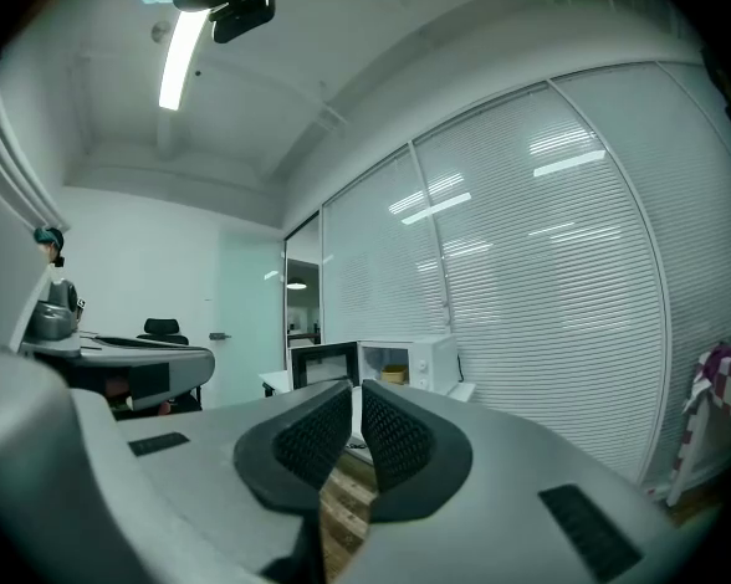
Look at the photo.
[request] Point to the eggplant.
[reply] Can't see any eggplant
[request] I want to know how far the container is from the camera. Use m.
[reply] 0.87m
